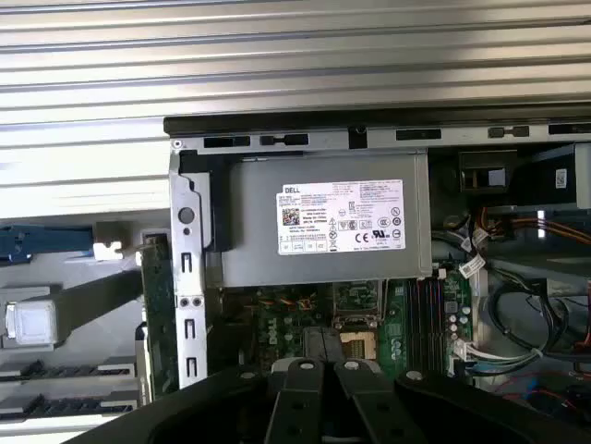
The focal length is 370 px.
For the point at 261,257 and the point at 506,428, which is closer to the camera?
the point at 506,428

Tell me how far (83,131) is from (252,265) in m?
0.276

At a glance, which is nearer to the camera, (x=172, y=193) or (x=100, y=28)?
(x=172, y=193)

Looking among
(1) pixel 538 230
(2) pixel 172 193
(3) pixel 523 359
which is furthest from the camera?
(1) pixel 538 230

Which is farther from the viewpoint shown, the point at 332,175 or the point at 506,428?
the point at 332,175

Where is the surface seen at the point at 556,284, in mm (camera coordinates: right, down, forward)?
(234, 53, 325)

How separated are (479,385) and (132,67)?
1.618ft

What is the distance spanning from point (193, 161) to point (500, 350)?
358mm

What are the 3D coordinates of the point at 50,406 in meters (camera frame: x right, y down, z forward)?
(-0.247, 0.181, 0.363)

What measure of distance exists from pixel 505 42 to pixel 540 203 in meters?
0.213

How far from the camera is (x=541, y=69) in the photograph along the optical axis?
1.232 feet

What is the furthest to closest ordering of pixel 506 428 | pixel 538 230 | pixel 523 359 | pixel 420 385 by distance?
pixel 538 230 → pixel 523 359 → pixel 420 385 → pixel 506 428

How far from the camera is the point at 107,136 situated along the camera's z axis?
0.377 m

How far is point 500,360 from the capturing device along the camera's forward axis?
1.082ft

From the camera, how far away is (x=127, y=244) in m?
0.371

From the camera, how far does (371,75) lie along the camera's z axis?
1.231 ft

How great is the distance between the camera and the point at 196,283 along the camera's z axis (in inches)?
8.18

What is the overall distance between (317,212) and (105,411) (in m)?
0.301

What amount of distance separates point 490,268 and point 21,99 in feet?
1.648

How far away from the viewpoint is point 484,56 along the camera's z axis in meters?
0.375

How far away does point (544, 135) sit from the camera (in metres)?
0.215

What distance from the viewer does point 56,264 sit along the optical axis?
36.9 cm

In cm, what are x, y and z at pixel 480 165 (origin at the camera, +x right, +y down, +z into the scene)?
(11.5, -3.8, 22.5)
